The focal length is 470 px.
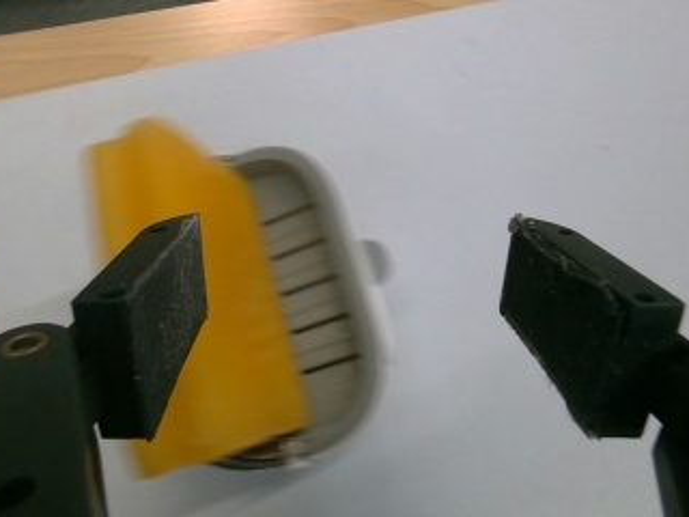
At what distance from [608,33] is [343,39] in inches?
7.78

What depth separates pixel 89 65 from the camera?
0.276 metres

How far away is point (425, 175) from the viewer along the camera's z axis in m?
0.270

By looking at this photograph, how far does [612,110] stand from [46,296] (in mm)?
353

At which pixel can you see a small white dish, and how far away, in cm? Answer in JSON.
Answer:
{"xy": [332, 313], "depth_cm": 19.5}

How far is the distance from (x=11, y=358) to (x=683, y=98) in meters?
0.409

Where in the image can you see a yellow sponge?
(237, 328)

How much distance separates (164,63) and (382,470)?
0.263m

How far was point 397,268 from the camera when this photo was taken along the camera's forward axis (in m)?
0.248

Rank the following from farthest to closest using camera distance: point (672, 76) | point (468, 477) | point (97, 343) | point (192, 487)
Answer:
point (672, 76) > point (468, 477) > point (192, 487) > point (97, 343)

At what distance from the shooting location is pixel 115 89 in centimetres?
25.4

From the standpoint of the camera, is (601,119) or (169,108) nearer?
(169,108)

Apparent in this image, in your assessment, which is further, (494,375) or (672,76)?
(672,76)

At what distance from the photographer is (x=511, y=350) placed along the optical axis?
9.59 inches

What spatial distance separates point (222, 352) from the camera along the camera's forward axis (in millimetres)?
159

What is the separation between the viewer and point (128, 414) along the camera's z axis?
77 mm

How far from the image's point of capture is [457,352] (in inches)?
9.36

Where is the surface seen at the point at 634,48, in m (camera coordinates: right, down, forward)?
(0.208, -0.151, 0.342)

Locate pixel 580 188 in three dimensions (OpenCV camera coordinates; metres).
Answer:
(0.142, -0.042, 0.288)
